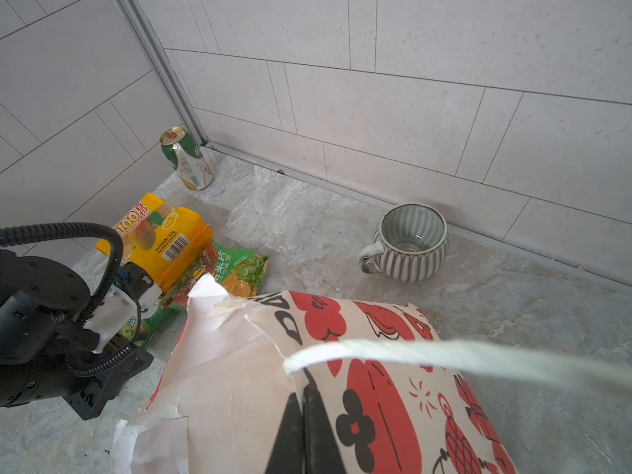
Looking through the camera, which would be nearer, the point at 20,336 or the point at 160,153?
the point at 20,336

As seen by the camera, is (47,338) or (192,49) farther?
(192,49)

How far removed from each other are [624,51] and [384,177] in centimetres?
28.5

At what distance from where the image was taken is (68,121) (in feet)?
1.692

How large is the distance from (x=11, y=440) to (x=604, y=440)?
2.488ft

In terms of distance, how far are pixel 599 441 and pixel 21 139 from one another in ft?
3.033

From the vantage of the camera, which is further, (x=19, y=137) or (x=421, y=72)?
(x=19, y=137)

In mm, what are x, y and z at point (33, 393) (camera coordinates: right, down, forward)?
(-268, 138, 230)

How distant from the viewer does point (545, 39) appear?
0.896 ft

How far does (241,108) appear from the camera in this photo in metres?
0.581

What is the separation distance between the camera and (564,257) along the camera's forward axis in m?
0.407

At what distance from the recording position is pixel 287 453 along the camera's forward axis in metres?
0.063

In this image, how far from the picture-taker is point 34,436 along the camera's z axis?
1.152 feet

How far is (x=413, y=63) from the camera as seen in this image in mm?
346

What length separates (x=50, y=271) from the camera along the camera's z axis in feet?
0.732

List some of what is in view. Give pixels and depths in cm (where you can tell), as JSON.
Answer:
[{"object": "white cord handle", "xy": [472, 356]}, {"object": "ribbed grey mug", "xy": [410, 242], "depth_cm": 42.9}]

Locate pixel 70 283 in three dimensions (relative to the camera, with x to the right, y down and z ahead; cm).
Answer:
(-22.8, 4.0, 23.5)

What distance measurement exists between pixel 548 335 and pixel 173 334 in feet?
1.733
